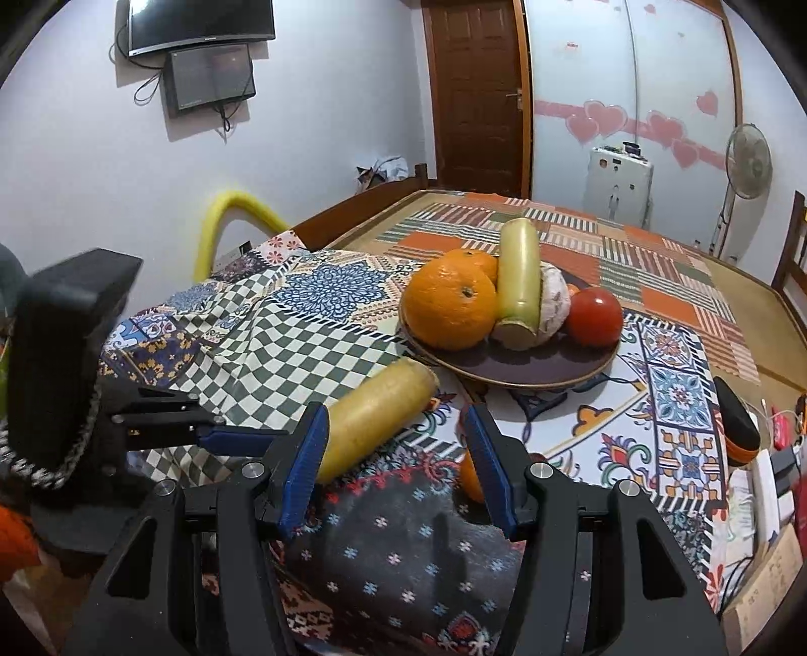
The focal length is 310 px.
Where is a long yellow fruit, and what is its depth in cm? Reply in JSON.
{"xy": [373, 411], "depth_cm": 16.9}
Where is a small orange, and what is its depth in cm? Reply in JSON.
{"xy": [449, 299], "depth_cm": 19.9}
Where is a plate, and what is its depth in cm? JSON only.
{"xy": [559, 363], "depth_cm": 21.2}
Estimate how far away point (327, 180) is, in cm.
165.5
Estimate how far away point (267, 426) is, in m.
0.206
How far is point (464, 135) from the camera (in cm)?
230.2
